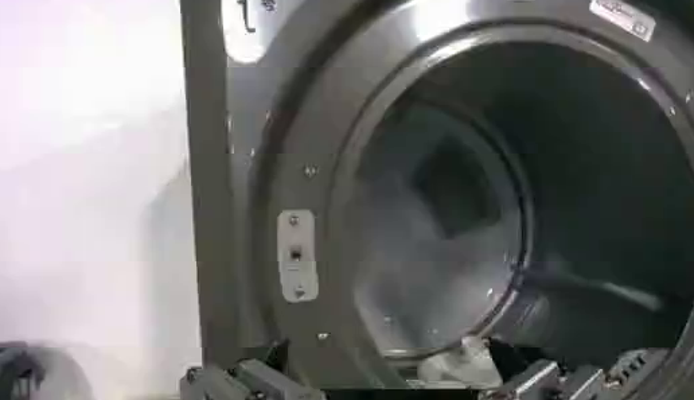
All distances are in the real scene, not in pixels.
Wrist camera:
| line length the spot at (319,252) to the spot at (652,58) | 15.7 cm |
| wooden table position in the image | Not visible |
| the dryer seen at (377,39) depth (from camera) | 16.8 cm |
